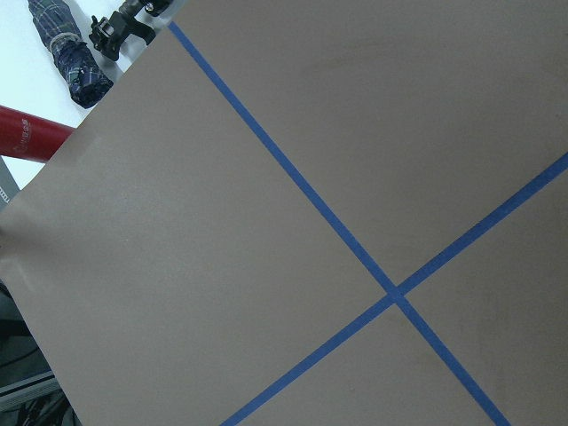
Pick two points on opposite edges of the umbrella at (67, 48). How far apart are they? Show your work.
Actual size ≈ 5.0 cm
Edges: (53, 57), (82, 40)
Size in the image = √((82 - 53)² + (57 - 40)²) = 34 px
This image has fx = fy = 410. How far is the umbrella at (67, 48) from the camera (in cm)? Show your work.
Depth = focal length × actual size / size in the image = 410 × 5.0 / 34 = 60.3 cm
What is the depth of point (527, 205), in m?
0.354
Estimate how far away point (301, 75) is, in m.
0.431
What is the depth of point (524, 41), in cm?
36.1
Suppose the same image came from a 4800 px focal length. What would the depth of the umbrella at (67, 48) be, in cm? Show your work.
Depth = focal length × actual size / size in the image = 4800 × 5.0 / 34 = 705.9 cm
